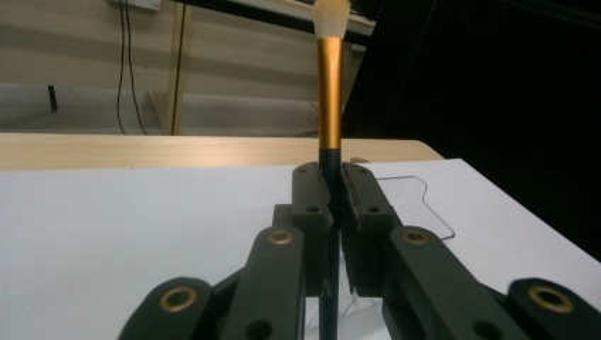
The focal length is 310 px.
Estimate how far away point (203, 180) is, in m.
0.339
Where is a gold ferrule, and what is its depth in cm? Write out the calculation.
Pixel: (328, 44)
Edge pixels: (330, 37), (330, 148)
Span in the image = 148 - 37 = 111 px
Actual span: about 3.2 cm
Distance from the camera = focal length * actual span / span in the image = 310 * 3.2 / 111 = 8.9 cm
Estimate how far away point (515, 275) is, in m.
0.378
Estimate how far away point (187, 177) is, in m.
0.333
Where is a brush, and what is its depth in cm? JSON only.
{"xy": [326, 16], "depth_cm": 8.7}
